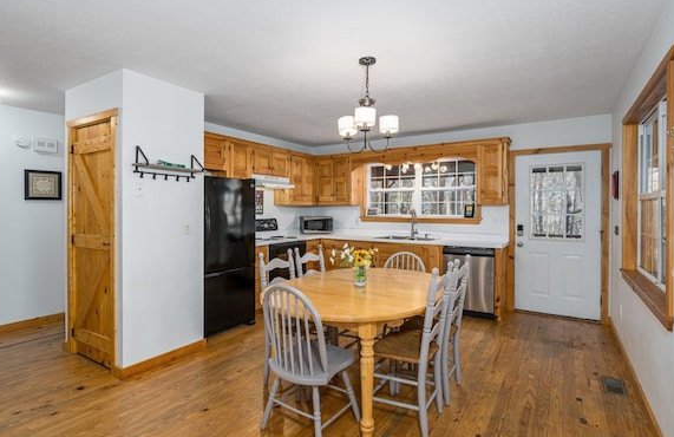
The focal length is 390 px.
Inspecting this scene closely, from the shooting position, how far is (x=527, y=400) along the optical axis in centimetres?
260

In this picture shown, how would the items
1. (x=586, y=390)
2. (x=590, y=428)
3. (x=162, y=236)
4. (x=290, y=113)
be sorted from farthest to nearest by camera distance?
1. (x=290, y=113)
2. (x=162, y=236)
3. (x=586, y=390)
4. (x=590, y=428)

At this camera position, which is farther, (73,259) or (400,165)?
(400,165)

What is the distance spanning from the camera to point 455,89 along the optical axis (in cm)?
338

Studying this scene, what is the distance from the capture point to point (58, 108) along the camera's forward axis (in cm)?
415

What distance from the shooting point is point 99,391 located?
2.79m

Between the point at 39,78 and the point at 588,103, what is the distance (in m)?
5.01

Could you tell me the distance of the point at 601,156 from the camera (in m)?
4.32

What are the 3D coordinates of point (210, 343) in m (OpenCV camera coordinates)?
(-1.23, 1.22, 3.78)

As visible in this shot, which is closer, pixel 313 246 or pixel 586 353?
pixel 586 353

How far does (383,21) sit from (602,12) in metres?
1.19

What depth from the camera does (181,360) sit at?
336 centimetres

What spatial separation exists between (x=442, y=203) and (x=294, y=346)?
11.8 ft

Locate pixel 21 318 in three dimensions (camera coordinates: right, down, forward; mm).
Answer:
(-3428, 1085, 4222)

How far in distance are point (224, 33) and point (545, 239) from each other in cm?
419

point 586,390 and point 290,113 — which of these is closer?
point 586,390

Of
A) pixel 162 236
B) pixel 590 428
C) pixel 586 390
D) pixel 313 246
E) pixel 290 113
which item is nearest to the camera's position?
pixel 590 428

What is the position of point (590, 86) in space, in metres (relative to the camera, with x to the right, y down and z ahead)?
(2.21, -1.14, 3.33)

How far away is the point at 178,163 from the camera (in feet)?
11.2

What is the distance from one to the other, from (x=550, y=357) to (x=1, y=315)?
17.8 feet

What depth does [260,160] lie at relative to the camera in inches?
198

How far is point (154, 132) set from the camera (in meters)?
3.21

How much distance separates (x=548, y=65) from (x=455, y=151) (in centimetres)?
212
